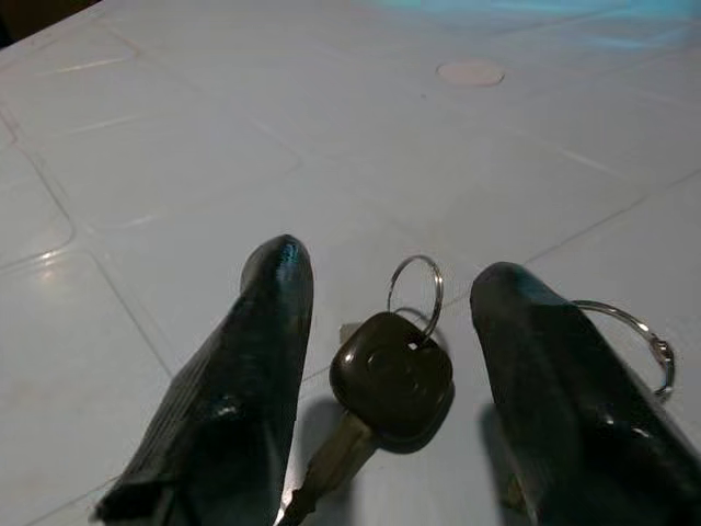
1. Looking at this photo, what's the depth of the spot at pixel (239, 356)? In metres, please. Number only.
0.065
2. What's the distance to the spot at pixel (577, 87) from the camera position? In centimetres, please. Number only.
28.8
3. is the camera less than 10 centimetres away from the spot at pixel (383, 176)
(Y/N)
N.
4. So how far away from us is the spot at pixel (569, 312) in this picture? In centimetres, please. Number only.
7.4
